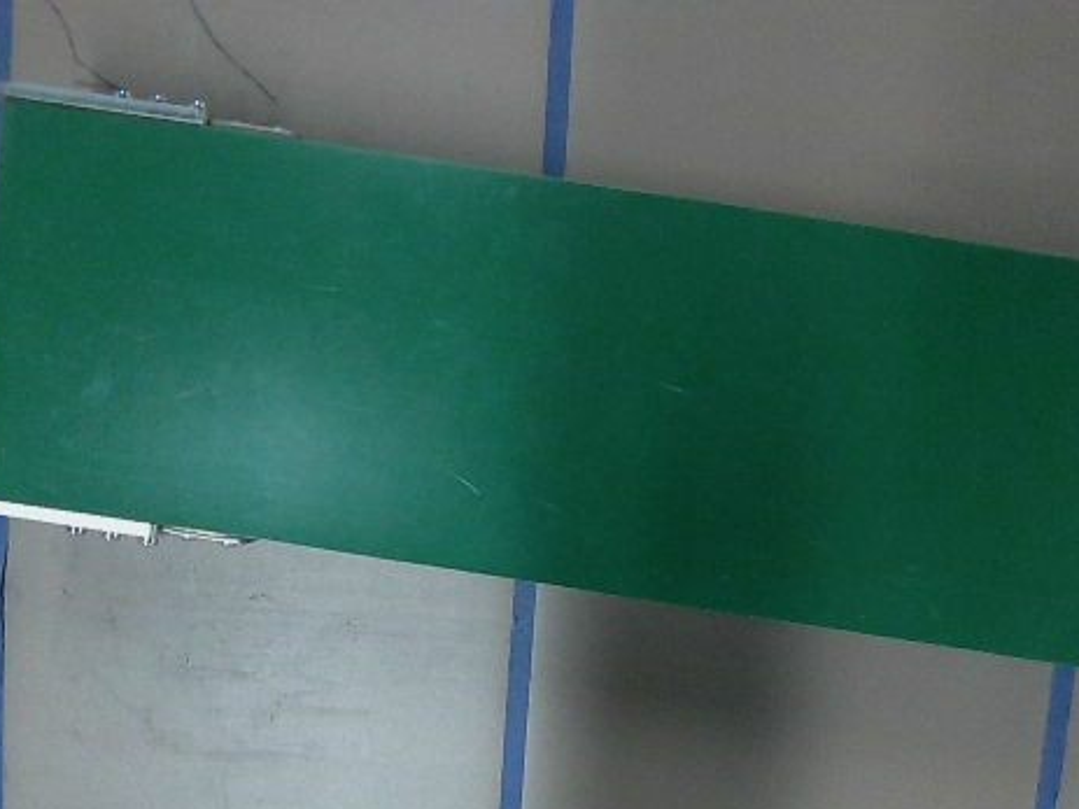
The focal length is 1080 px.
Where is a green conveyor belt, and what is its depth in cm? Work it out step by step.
Location: (711, 406)
Edges: (592, 588), (652, 196)
Apparent size = sqrt((652 - 592)^2 + (588 - 196)^2) = 397 px
Physical size: about 14.9 cm
Distance from the camera = focal length * physical size / apparent size = 1080 * 14.9 / 397 = 40.5 cm
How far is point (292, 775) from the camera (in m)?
0.50
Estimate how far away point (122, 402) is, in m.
0.41
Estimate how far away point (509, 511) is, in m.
0.41
